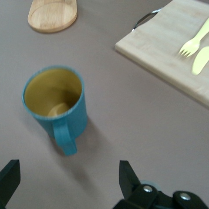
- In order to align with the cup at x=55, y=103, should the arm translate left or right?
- Left.
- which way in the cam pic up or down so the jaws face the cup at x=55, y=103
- Up.
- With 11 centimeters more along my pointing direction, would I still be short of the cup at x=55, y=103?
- Yes.
